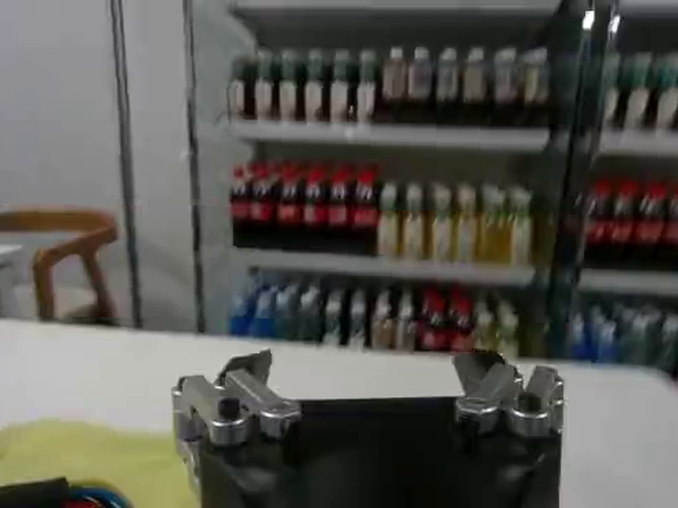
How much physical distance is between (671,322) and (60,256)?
1755mm

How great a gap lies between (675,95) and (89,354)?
4.482ft

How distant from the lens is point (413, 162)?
154.9 centimetres

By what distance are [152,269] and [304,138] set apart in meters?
1.17

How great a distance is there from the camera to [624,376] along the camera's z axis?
51.7 cm

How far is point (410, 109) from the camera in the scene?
4.069 ft

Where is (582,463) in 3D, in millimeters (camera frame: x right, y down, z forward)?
(203, 175, 369)

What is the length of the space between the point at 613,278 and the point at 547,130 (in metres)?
0.42

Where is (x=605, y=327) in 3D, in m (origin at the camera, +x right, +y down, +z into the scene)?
(0.738, 0.204, 1.230)

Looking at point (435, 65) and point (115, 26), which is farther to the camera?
point (115, 26)

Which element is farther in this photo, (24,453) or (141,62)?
(141,62)

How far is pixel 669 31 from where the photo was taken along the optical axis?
3.891 feet

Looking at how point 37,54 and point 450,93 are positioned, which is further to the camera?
point 37,54

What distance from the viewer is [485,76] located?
116.9 centimetres

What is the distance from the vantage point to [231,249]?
4.383ft

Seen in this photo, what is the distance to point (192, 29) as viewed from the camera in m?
1.14

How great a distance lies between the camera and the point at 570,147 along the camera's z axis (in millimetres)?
1047

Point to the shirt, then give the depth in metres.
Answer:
(60, 456), 0.371 metres
